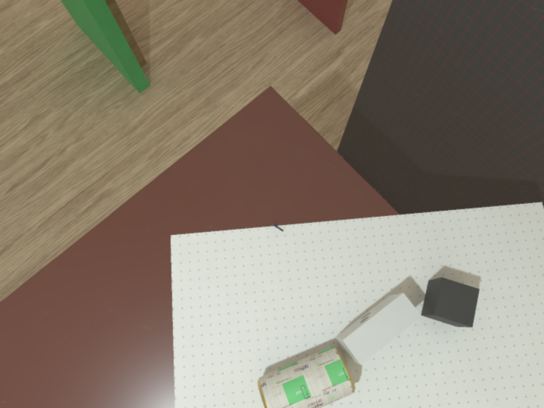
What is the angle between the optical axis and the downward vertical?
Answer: 15 degrees
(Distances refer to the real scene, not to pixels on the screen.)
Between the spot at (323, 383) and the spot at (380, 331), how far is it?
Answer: 0.102 meters
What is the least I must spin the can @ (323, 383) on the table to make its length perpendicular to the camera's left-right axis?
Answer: 70 degrees
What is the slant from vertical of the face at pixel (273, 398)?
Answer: 80 degrees
